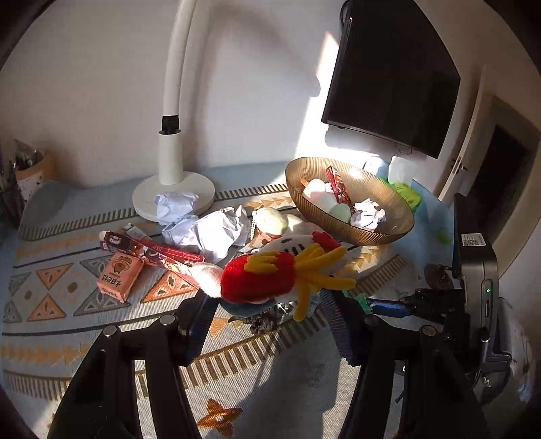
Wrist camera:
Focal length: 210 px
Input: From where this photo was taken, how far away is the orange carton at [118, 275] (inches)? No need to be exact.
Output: Roughly 8in.
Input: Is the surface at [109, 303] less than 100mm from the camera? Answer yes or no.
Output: No.
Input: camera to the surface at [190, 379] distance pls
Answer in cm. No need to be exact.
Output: Roughly 15cm.
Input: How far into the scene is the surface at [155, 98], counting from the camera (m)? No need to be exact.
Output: Roughly 0.30m.
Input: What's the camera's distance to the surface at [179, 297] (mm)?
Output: Roughly 215mm.
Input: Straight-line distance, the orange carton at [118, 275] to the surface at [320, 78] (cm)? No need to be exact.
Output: Roughly 59cm.
